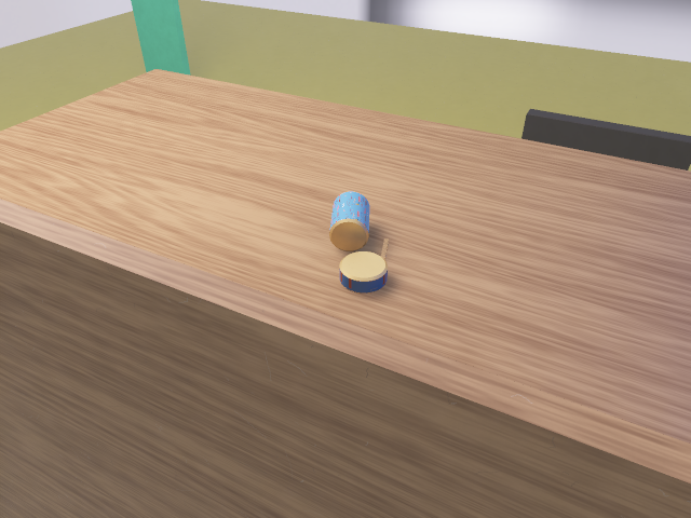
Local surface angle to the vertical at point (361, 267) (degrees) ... 90
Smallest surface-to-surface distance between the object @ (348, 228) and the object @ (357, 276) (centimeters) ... 3.8
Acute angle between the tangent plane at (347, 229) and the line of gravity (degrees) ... 0
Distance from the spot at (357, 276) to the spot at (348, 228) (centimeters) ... 12.1
